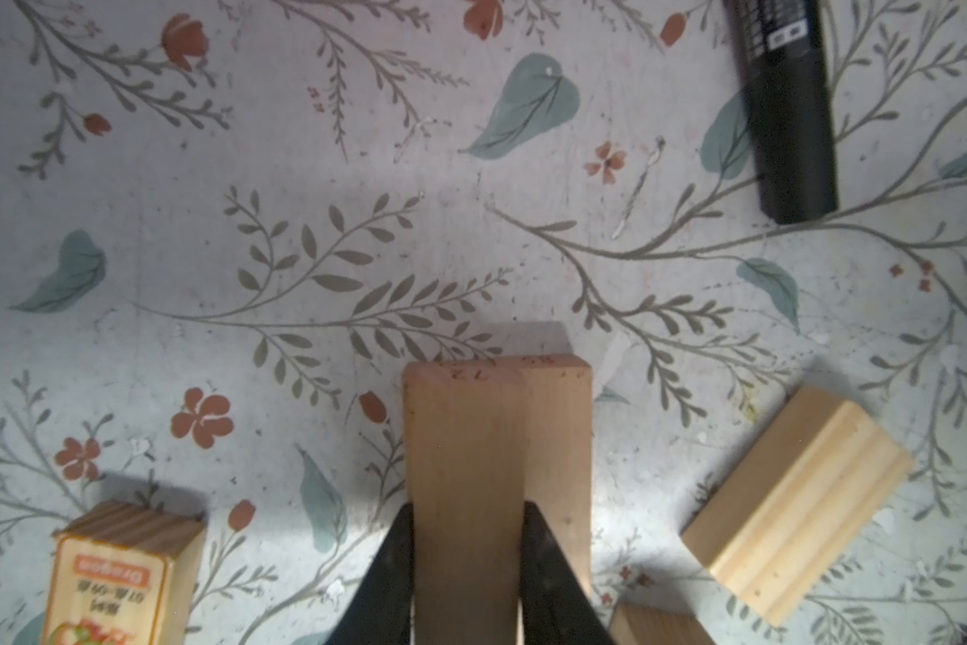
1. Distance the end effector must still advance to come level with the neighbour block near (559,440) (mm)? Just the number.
12
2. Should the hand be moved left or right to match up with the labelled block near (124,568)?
left
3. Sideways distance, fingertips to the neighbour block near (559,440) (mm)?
right: 25
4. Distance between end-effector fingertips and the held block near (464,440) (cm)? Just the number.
2.8
